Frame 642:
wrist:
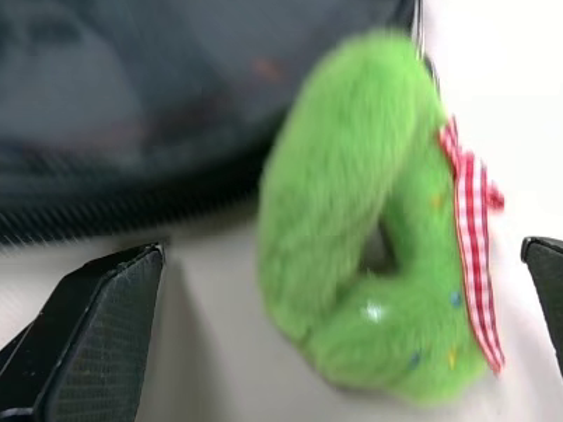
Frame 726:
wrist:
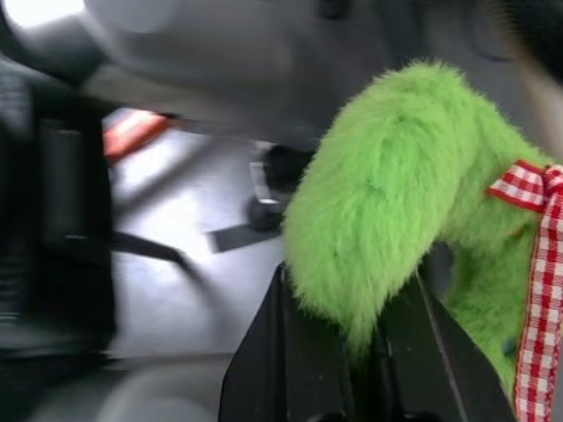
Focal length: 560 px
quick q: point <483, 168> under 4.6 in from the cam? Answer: Yep
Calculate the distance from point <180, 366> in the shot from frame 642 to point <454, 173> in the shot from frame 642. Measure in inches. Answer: 2.6 in
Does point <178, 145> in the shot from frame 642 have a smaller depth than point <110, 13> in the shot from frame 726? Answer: Yep
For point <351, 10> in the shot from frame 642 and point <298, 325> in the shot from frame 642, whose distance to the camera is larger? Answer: Point <351, 10> in the shot from frame 642
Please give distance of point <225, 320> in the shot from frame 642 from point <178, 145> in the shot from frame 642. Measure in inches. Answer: 1.4 in
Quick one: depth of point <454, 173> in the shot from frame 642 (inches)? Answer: 4.5 in
